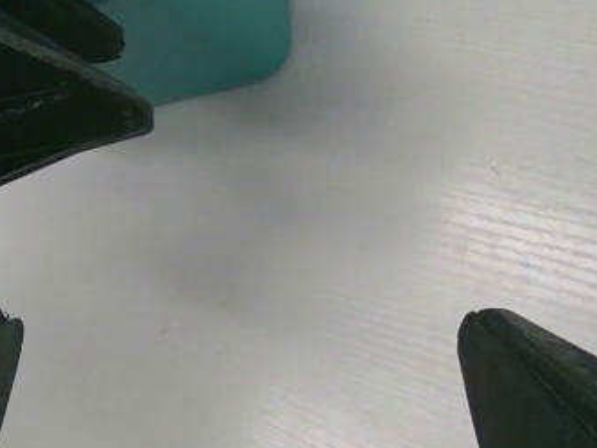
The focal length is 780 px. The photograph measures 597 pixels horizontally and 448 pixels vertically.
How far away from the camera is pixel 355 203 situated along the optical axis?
0.38 metres

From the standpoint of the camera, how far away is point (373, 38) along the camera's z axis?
1.279 feet

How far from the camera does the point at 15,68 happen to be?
23.3cm

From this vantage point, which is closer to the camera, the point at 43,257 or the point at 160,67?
the point at 160,67

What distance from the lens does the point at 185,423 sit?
15.76 inches

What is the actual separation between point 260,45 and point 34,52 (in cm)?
16.7

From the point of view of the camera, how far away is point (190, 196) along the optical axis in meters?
0.42

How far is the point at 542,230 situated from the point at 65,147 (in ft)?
0.67

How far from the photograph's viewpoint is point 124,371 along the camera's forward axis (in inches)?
16.58

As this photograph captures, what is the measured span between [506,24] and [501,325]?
0.862ft

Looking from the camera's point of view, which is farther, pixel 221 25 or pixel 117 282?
pixel 117 282

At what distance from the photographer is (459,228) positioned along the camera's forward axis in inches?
14.04

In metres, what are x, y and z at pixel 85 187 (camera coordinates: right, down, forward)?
(-0.128, -0.022, 0.455)

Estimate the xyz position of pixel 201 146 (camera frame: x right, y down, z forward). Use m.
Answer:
(-0.054, -0.043, 0.423)

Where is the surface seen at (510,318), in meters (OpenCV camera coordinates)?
(0.036, 0.016, 0.134)

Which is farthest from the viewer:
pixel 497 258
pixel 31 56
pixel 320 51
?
pixel 320 51

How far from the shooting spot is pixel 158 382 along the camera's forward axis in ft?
1.35

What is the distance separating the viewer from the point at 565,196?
0.34 metres

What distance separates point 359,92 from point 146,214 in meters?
0.14

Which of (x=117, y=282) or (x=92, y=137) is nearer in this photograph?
(x=92, y=137)

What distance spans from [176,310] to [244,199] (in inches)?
2.78

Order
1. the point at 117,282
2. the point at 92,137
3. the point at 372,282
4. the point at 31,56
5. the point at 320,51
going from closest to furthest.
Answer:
the point at 31,56
the point at 92,137
the point at 372,282
the point at 320,51
the point at 117,282

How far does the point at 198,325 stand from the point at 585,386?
320 millimetres
